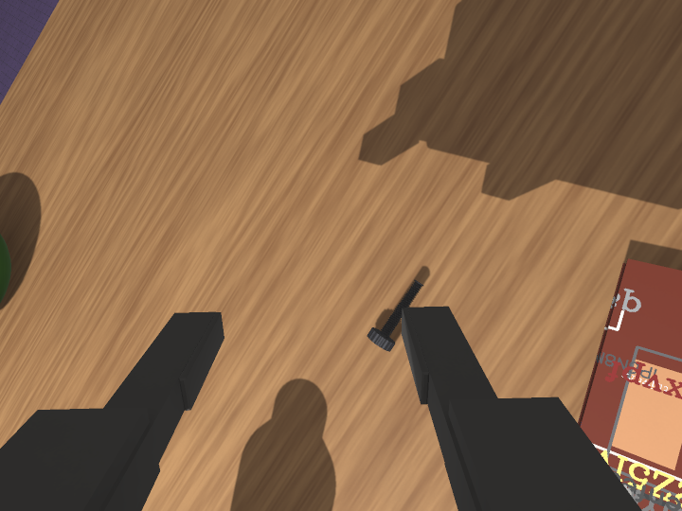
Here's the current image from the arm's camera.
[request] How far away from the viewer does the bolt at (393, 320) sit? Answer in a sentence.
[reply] I'd say 21.7 centimetres.
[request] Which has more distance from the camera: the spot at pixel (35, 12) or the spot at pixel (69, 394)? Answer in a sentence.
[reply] The spot at pixel (35, 12) is further.
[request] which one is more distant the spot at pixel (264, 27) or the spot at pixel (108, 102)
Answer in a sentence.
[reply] It would be the spot at pixel (108, 102).
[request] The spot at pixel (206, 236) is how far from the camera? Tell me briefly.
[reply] Looks like 29.1 centimetres.
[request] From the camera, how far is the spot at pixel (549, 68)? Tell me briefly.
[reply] About 22.0 centimetres from the camera.
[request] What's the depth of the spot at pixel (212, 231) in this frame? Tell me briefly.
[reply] About 29.0 centimetres from the camera.
